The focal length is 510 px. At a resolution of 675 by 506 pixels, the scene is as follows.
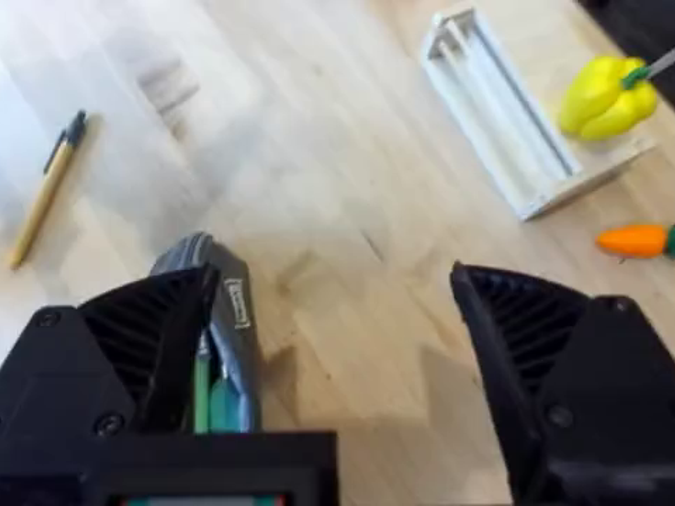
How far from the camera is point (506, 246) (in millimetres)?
455

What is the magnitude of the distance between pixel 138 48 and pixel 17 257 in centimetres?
22.2

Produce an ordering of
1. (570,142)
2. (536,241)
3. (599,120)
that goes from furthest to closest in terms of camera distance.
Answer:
1. (536,241)
2. (570,142)
3. (599,120)

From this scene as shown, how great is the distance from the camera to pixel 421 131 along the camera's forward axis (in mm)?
478

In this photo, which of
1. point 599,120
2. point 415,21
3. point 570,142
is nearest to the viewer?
point 599,120

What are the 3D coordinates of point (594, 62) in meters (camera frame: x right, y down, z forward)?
(0.191, -0.142, 0.383)

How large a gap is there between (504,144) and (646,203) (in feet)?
0.471

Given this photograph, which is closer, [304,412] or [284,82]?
[304,412]

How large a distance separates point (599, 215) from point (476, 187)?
0.114 metres

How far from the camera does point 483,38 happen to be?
0.452 meters

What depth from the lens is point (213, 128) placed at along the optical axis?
46.8cm

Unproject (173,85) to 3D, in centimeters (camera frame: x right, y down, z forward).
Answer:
(-15.3, -15.7, 47.6)

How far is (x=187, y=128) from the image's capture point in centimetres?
46.6

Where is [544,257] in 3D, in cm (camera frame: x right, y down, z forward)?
(18.2, 0.4, 45.4)

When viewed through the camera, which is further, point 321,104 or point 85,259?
point 321,104

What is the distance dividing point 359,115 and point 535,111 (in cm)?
15.3

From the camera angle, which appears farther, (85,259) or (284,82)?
(284,82)

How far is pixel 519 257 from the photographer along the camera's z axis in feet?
1.484

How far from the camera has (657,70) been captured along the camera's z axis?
136.7 cm

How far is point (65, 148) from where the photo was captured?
44.6 centimetres

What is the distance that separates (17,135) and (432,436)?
44.3cm

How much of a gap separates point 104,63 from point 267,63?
153 mm

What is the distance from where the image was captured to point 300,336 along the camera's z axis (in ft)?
1.396
